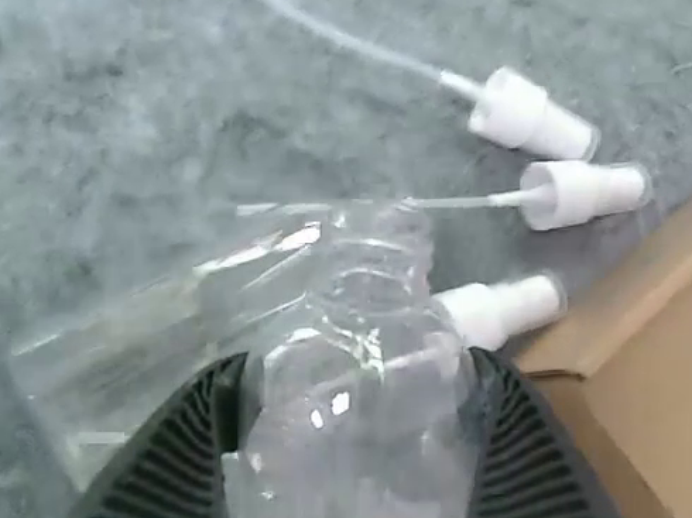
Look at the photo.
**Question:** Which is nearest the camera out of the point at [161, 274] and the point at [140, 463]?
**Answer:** point at [140, 463]

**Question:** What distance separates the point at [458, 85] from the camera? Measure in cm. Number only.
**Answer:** 22.1

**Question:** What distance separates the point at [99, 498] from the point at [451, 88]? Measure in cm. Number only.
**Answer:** 17.6

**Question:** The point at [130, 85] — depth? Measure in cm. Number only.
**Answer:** 19.7

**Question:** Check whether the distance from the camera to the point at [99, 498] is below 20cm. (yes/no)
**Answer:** yes

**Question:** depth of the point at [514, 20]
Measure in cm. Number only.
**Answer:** 23.4

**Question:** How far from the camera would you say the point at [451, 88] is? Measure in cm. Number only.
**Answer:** 22.0

